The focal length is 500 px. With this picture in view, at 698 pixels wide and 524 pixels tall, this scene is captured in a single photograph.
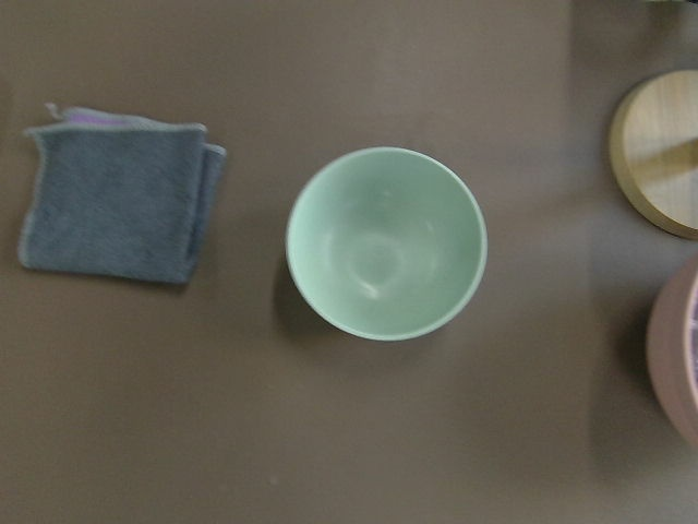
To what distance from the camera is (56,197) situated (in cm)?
37.9

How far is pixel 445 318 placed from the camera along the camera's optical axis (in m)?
0.333

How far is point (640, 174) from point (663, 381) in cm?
17.2

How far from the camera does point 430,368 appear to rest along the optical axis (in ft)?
1.252

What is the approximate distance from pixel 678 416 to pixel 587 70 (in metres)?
0.291

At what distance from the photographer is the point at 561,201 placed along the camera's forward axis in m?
0.415

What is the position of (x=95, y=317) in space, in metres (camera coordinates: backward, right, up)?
(-0.372, -0.188, -0.042)

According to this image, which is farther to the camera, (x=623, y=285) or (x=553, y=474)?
(x=623, y=285)

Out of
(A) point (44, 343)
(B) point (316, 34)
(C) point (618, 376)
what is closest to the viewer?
(A) point (44, 343)

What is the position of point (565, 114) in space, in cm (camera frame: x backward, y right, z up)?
(-43.0, 18.4, 12.5)

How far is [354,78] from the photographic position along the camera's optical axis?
1.389 ft

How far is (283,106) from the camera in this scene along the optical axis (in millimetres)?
414

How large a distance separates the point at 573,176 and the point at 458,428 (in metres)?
0.226

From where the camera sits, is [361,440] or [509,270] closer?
[361,440]

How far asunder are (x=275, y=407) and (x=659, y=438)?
0.292 metres

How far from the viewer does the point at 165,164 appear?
389mm

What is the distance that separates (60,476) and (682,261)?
1.642 feet

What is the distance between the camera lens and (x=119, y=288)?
37.7 cm

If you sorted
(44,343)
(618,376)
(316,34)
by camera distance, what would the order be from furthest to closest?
(316,34) > (618,376) > (44,343)

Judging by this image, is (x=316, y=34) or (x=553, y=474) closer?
(x=553, y=474)

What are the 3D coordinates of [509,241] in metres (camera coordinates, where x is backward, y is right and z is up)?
(-0.405, 0.128, 0.015)

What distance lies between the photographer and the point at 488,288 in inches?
15.61

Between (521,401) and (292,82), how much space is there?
0.312 metres
